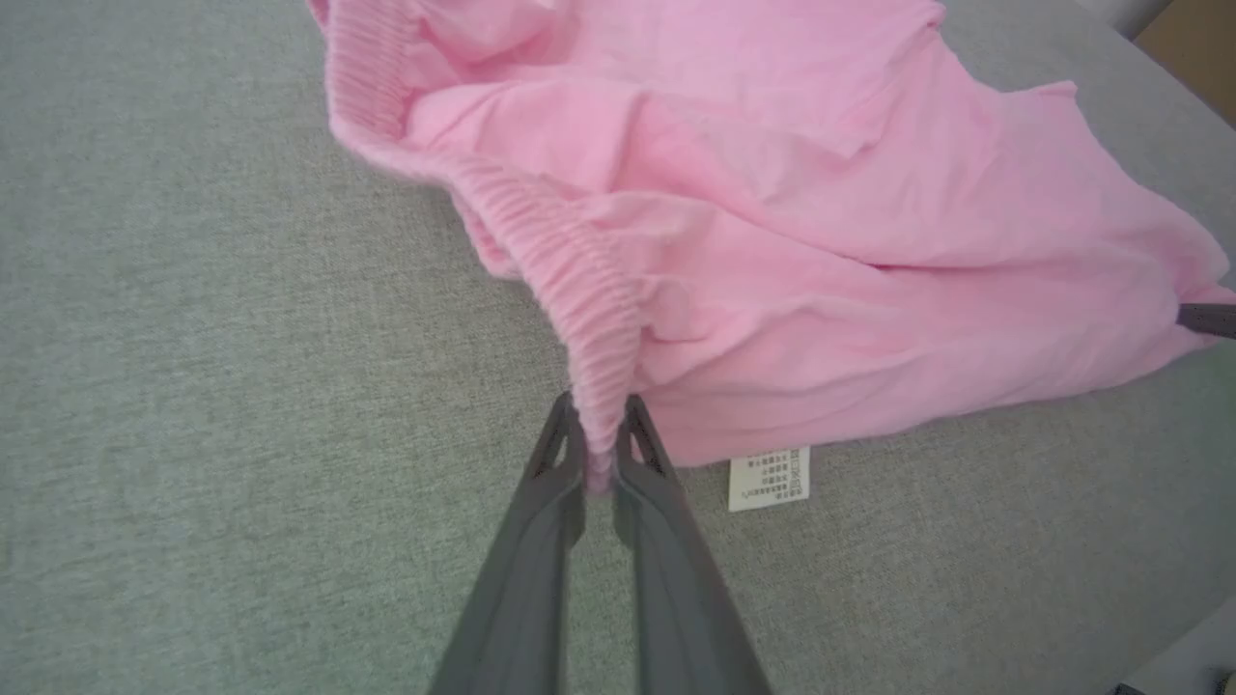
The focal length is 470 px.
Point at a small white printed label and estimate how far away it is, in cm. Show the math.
Position in the image: (769, 478)
Opposite edges: (764, 454), (773, 505)
Apparent size = √((773 − 764)² + (505 − 454)²) = 52 px
Physical size ≈ 1.5 cm
Distance from the camera = focal length × physical size ÷ apparent size = 470 × 1.5 ÷ 52 = 13.6 cm
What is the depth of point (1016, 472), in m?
0.16
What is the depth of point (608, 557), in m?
0.13
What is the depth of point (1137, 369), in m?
0.18
